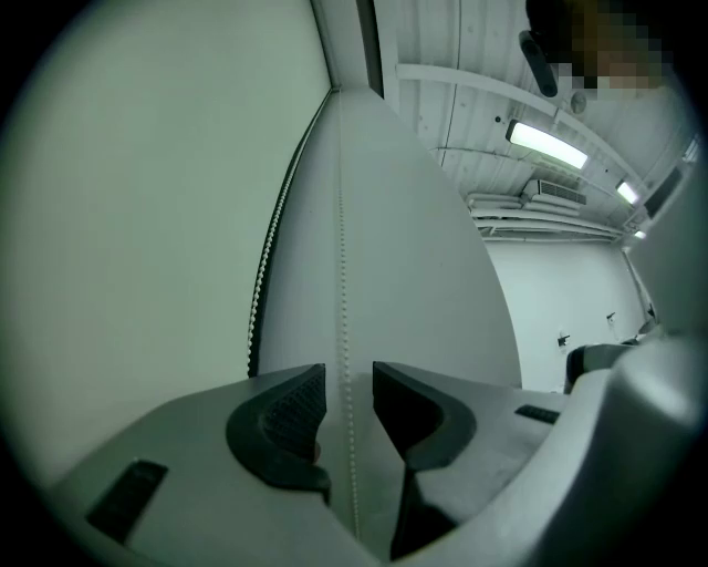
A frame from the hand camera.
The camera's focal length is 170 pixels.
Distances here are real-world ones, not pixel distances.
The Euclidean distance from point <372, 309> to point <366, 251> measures 5.3 cm.
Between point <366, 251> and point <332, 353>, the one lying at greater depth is point <366, 251>.
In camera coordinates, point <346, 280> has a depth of 14.3 cm.
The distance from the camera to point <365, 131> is 29.3 cm.
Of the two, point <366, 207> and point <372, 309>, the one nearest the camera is point <372, 309>.
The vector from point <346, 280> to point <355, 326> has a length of 3.9 cm.
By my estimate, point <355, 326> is 12.9 cm from the camera.
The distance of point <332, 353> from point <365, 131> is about 42.8 cm.
